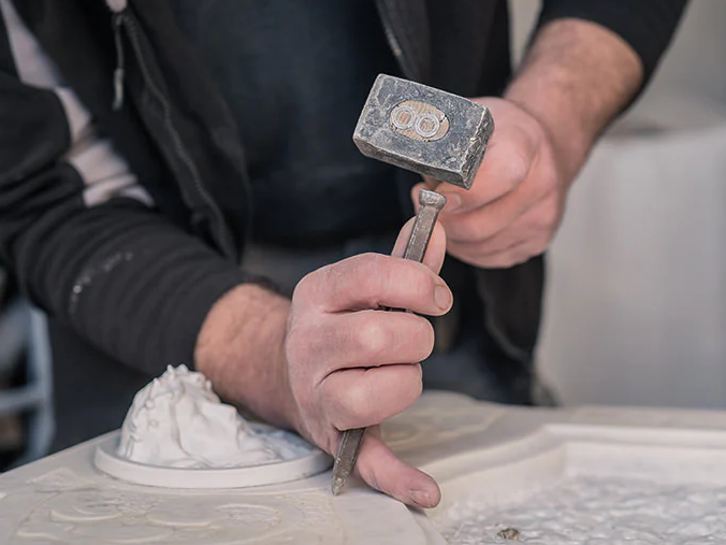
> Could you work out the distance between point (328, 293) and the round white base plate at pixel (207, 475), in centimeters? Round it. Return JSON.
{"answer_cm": 16}
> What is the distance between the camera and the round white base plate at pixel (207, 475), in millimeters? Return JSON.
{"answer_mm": 941}
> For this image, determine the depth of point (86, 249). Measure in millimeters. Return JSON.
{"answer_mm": 1201}
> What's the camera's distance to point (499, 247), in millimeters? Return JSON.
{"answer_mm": 1119}
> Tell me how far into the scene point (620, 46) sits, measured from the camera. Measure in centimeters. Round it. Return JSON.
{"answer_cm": 128}
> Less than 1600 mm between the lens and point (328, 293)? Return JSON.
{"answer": true}
